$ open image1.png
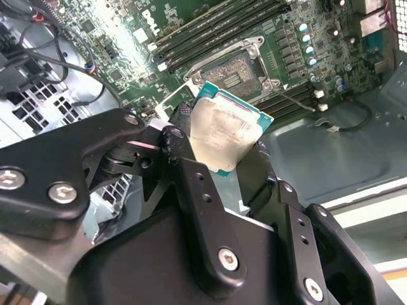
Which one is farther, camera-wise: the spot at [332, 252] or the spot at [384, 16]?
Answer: the spot at [384, 16]
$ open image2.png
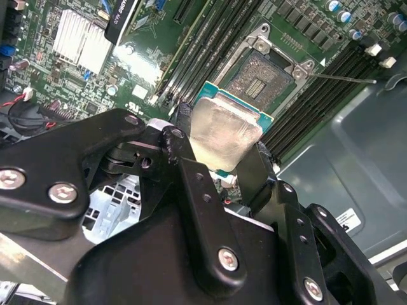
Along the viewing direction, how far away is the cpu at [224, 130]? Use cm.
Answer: ~14.4 centimeters
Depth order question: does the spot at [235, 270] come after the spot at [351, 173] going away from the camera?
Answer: no
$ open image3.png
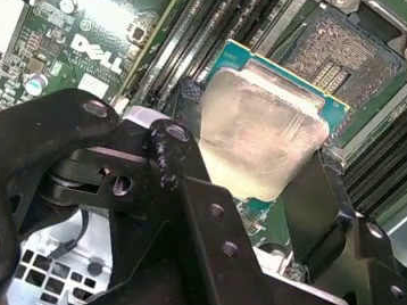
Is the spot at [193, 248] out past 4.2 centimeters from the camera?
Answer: yes
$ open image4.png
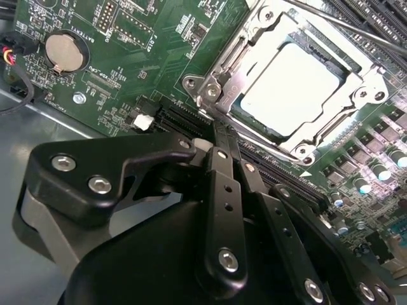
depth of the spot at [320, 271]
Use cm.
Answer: ~9.1 centimeters
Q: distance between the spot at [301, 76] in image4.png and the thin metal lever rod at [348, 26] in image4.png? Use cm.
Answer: ~3.2 centimeters
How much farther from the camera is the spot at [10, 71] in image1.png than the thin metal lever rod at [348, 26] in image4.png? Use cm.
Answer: 10.5 centimeters
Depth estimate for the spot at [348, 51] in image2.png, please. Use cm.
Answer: ~22.6 centimeters
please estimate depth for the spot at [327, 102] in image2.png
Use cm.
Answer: ~25.5 centimeters
